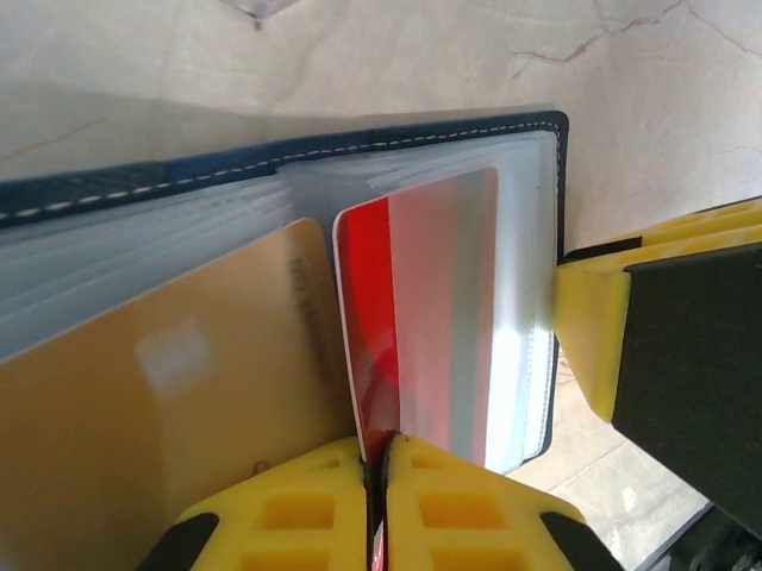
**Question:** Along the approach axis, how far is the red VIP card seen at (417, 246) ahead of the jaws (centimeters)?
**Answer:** Approximately 2.5 cm

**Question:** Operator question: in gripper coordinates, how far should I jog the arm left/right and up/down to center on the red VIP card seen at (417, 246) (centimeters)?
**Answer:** 0.8 cm to the right, then 3.6 cm up

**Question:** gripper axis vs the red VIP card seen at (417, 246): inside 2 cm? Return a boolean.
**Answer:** False

